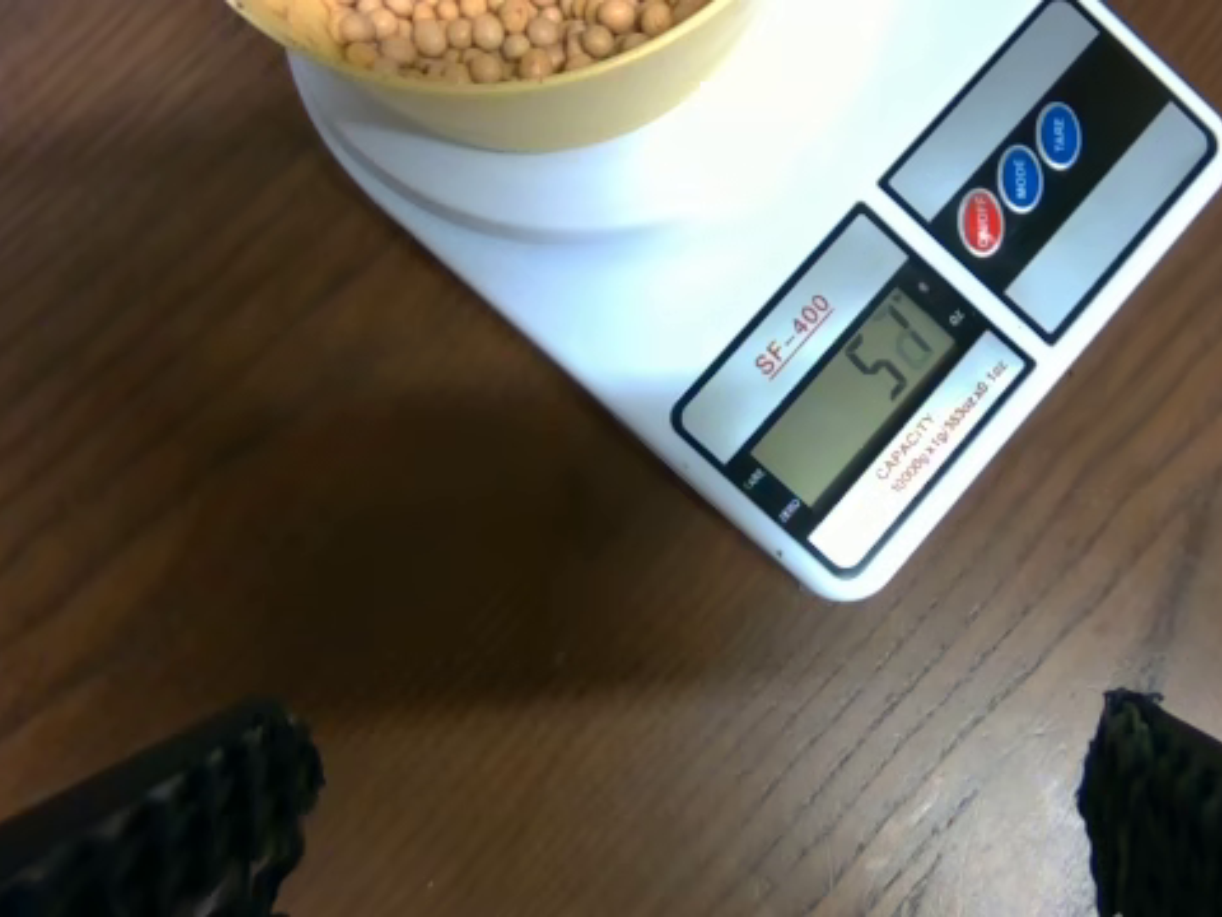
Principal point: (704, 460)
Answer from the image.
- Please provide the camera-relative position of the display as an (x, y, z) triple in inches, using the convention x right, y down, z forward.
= (1.6, -0.9, 7.4)
